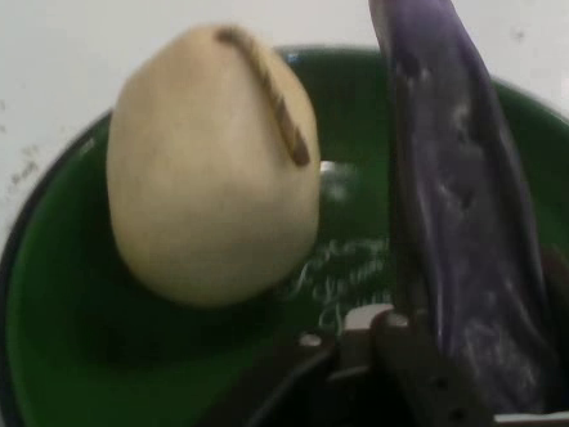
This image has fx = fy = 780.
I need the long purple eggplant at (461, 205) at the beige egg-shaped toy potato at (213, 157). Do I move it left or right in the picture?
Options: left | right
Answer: left
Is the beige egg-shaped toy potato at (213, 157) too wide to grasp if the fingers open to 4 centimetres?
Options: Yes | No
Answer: Yes
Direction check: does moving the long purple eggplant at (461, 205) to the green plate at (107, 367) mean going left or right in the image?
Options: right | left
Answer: left
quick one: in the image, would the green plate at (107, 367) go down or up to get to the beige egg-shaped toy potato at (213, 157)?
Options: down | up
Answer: up
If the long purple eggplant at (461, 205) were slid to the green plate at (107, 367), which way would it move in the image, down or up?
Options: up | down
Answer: down
